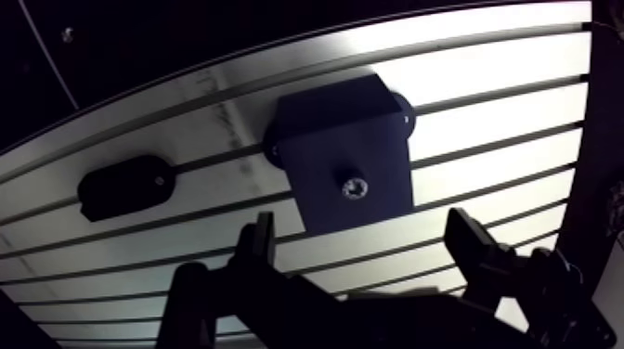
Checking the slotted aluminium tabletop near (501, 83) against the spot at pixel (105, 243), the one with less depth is the slotted aluminium tabletop near (501, 83).
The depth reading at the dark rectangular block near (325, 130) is 19.6 cm.
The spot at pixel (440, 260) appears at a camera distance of 36.3 cm.
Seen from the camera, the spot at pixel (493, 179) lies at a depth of 30.4 cm.
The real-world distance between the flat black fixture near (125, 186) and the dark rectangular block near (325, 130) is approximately 18.6 cm.
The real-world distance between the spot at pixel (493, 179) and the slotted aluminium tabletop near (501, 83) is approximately 9.8 cm.
